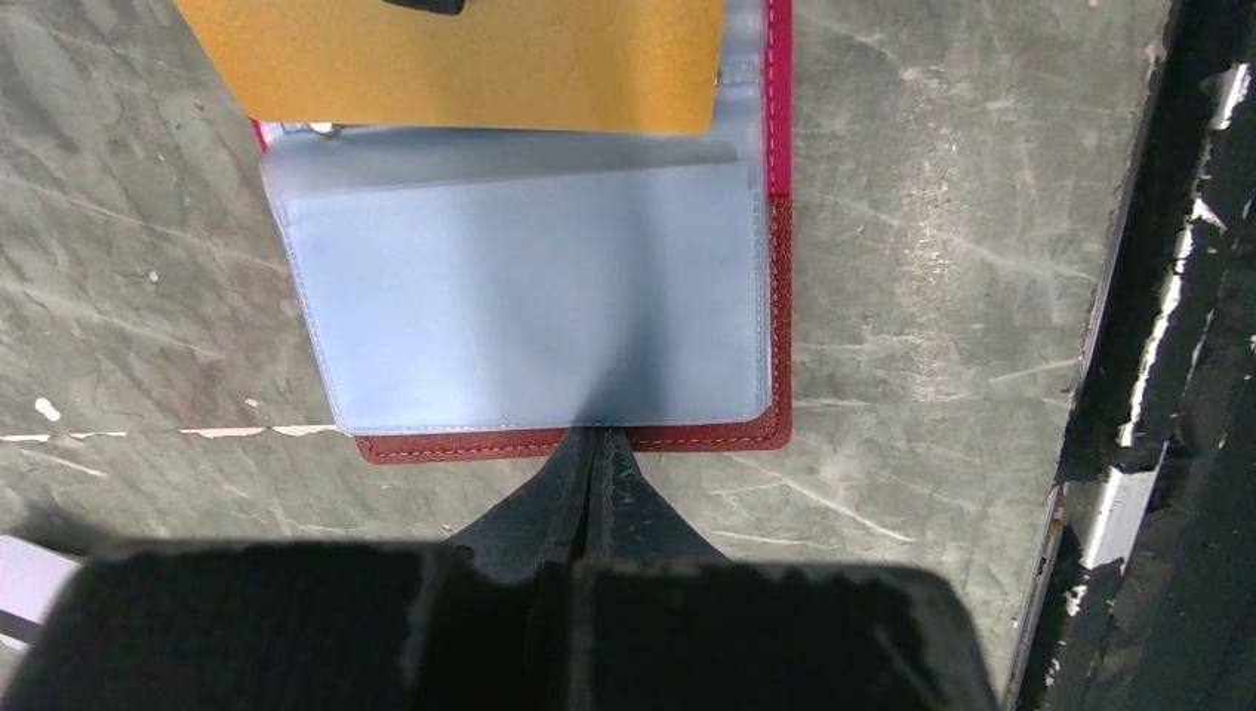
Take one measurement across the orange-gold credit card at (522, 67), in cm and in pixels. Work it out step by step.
Physical size ~ 8.4 cm
Endpoints: (215, 67), (717, 67)
Size in pixels = 717 - 215 = 502 px
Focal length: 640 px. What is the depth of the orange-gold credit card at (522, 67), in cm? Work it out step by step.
Distance = focal length * physical size / size in pixels = 640 * 8.4 / 502 = 10.7 cm
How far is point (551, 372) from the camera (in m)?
0.132
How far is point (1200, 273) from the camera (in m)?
0.121
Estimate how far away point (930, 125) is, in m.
0.115
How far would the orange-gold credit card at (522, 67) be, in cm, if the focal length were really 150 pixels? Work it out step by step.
Distance = focal length * physical size / size in pixels = 150 * 8.4 / 502 = 2.5 cm
